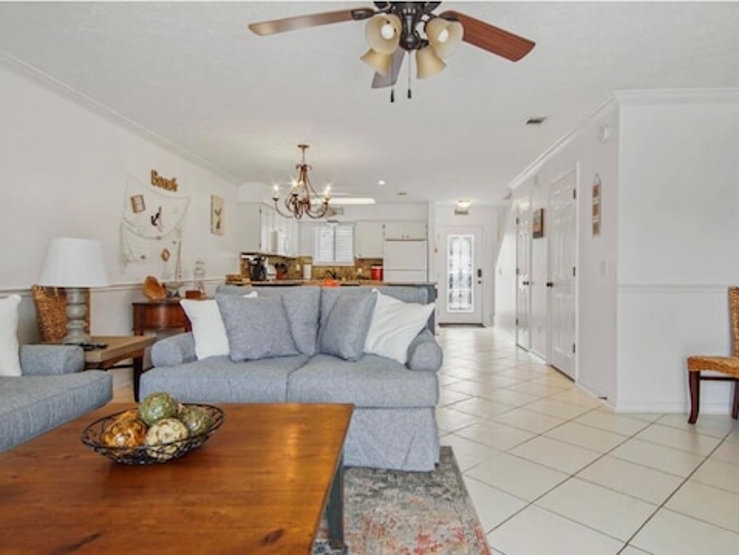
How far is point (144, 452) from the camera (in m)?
1.223
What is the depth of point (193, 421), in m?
1.354
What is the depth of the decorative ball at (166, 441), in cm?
124.2
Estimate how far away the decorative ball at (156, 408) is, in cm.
133.6
